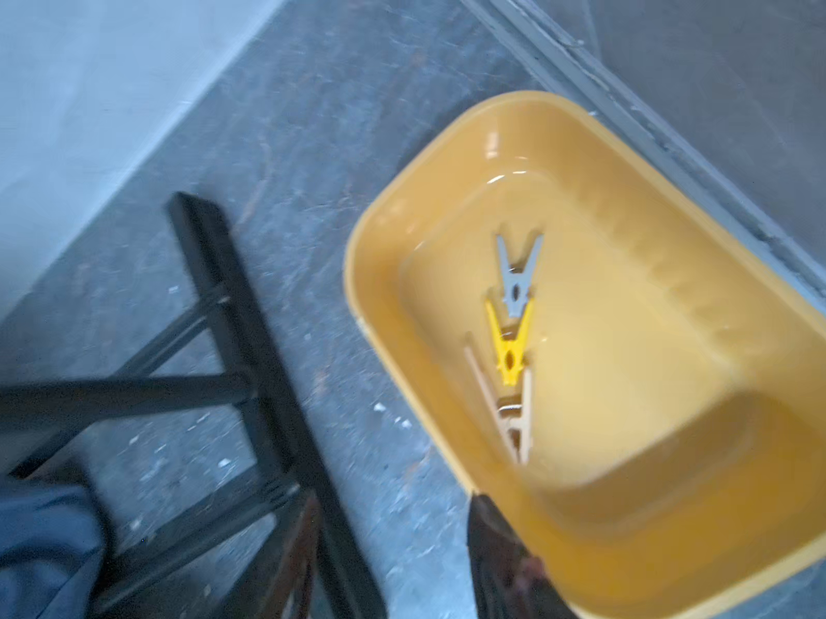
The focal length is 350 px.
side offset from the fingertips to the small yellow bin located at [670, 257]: right 15.2 cm
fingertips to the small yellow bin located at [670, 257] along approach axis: 12.5 cm
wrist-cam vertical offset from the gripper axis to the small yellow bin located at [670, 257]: up 2.6 cm
